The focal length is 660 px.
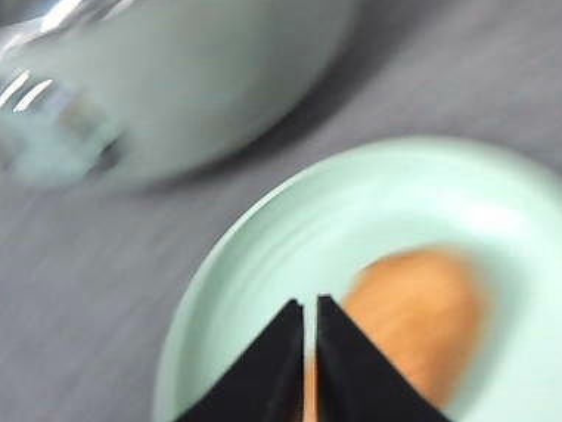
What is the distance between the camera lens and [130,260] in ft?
1.204

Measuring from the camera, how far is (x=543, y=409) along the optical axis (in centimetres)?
27.6

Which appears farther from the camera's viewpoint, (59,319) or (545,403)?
(59,319)

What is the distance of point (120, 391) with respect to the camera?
0.339 meters

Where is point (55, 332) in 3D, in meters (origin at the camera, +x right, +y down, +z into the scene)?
(-0.118, 0.063, 0.363)

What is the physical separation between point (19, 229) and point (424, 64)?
250 millimetres

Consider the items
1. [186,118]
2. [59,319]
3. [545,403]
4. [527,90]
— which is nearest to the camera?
[545,403]

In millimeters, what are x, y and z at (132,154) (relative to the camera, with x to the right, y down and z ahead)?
(-70, -27, 318)

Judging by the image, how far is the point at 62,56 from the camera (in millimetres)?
260

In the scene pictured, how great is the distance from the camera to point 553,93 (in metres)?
0.330

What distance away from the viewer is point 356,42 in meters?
0.378

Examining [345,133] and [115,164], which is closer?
[115,164]

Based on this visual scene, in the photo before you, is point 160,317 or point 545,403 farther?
point 160,317

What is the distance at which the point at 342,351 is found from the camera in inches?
4.06

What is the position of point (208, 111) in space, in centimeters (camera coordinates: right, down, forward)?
(-3.4, -4.6, 30.8)

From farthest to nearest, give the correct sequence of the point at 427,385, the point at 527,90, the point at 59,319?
the point at 59,319 > the point at 527,90 > the point at 427,385

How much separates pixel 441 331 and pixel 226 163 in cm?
16.8

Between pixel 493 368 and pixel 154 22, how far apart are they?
0.658 feet

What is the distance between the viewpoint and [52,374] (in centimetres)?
35.4

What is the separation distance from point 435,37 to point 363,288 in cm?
17.0

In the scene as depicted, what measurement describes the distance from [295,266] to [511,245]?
0.102m

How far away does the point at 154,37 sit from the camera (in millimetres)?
264

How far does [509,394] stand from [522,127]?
12.9 cm
